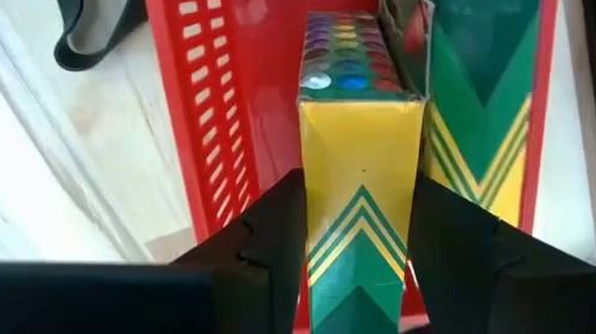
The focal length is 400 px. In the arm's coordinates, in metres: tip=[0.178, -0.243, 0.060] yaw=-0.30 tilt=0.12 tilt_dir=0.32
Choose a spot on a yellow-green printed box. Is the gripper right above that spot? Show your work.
Yellow-green printed box: pixel (356, 154)
Where the gripper would land: (355, 184)
Offset right in the image ≈ -0.003 m
Offset up in the image ≈ 0.018 m
Image right, in the arm's axes = (cos(yaw), sin(yaw)) = (cos(-0.30), sin(-0.30)) = (0.955, -0.296)
Image up, in the arm's axes = (-sin(yaw), cos(yaw)) = (0.296, 0.955)
Move = offset right × image right + offset up × image up = -0.003 × (0.955, -0.296) + 0.018 × (0.296, 0.955) = (0.002, 0.018) m
New position = tip + move = (0.178, -0.243) + (0.002, 0.018) = (0.180, -0.225) m
Length of the move = √(0.002² + 0.018²) = 0.018 m
Lined up (within 0.02 m)? 0.018 < 0.02, so yes
